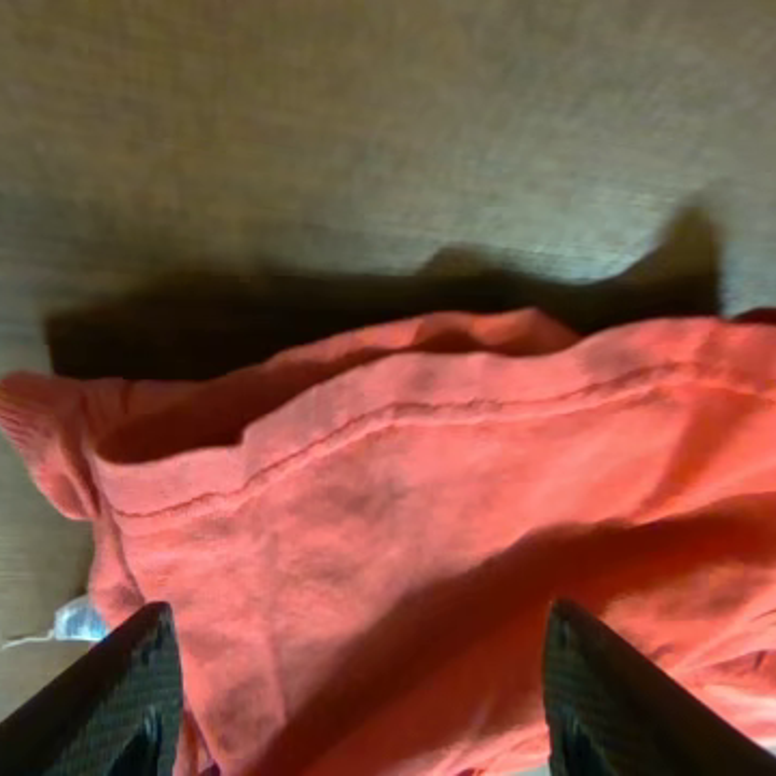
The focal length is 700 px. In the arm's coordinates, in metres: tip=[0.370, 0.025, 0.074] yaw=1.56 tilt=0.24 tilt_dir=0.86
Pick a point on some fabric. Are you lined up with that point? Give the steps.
Fabric: at (458, 466)
Where the gripper would land: (301, 353)
Offset right in the image ≈ 0.037 m
Offset up in the image ≈ -0.034 m
Image right, in the arm's axes = (cos(yaw), sin(yaw)) = (cos(1.56), sin(1.56)) = (0.011, 1.000)
Image up, in the arm's axes = (-sin(yaw), cos(yaw)) = (-1.000, 0.011)
Move = offset right × image right + offset up × image up = 0.037 × (0.011, 1.000) + (-0.034) × (-1.000, 0.011) = (0.034, 0.037) m
New position = tip + move = (0.370, 0.025) + (0.034, 0.037) = (0.404, 0.062) m
Distance to move = √(0.034² + 0.037²) = 0.050 m
Lined up (within 0.02 m)? 0.050 ≥ 0.02, so no
